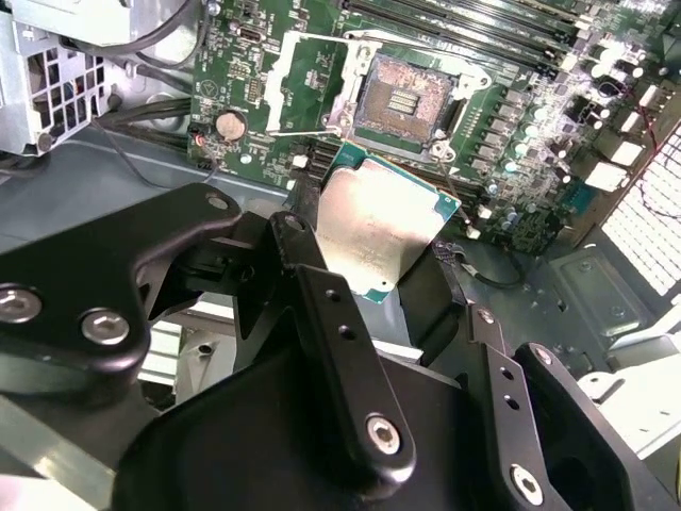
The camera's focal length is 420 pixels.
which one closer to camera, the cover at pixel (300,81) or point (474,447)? Point (474,447).
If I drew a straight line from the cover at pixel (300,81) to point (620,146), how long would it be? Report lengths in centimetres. 22.0 centimetres.
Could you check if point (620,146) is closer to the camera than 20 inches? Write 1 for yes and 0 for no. 1
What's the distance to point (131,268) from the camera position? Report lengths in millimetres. 74 millimetres.
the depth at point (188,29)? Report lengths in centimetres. 28.2 centimetres.
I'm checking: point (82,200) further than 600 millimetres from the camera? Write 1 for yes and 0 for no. 0
